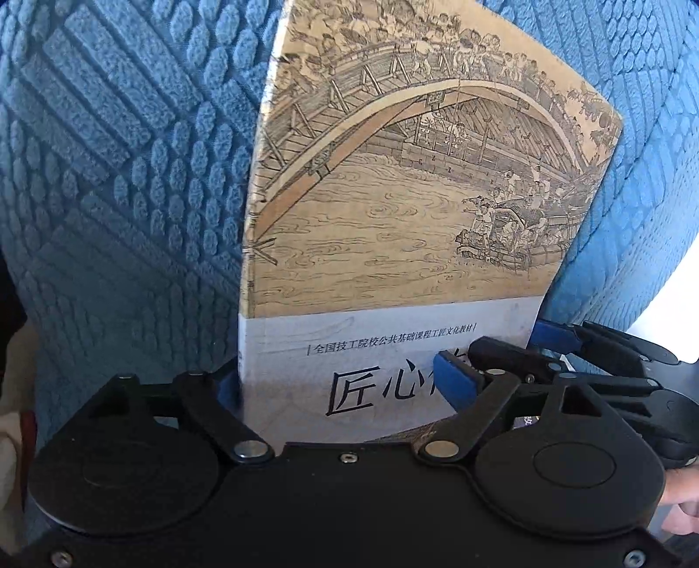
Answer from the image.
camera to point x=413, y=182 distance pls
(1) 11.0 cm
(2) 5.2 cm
1
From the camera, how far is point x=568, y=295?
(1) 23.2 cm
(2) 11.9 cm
1
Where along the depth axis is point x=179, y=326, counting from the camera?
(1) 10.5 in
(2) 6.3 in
2
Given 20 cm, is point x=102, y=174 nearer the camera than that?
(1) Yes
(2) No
1
